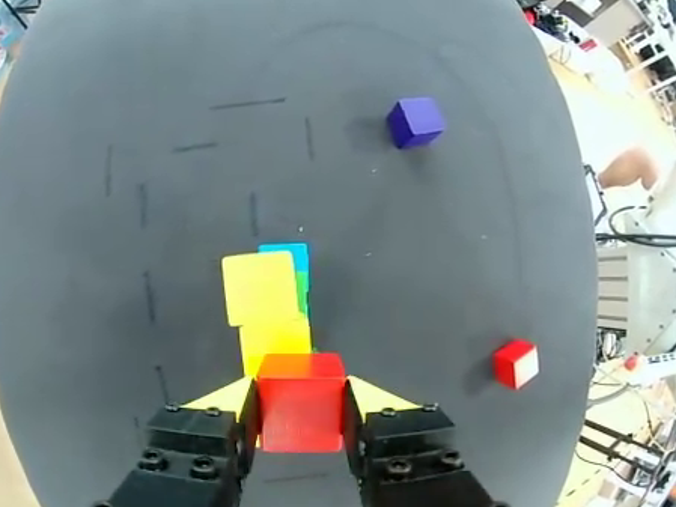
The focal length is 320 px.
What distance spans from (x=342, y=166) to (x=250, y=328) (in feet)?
0.49

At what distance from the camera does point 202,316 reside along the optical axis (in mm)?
206

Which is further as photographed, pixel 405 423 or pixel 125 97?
pixel 125 97

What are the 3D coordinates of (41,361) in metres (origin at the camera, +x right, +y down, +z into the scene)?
(-0.252, 0.094, 0.170)

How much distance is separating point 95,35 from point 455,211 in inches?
15.61

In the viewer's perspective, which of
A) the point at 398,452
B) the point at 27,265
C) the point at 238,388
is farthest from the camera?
the point at 27,265

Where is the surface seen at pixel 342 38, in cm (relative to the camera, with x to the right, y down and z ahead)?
(1.0, -19.8, 24.4)

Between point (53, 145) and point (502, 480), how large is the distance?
22.30 inches

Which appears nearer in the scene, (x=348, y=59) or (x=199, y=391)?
(x=199, y=391)

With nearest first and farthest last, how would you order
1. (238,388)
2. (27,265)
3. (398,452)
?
1. (398,452)
2. (238,388)
3. (27,265)

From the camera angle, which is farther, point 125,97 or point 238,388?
point 125,97

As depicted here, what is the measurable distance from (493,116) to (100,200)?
0.36m

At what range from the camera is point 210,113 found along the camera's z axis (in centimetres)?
21.6

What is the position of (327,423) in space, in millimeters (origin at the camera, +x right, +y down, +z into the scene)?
(-2, 59, 100)

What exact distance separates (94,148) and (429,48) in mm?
325

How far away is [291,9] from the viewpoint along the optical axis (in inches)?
9.34

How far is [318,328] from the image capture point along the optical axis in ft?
0.73

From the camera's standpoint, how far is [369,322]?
0.753 ft

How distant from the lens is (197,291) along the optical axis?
0.21 metres

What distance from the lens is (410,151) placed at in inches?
9.69

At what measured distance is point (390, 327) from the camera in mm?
233

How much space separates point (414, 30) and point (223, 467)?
0.36 metres

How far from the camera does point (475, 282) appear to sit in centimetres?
25.0
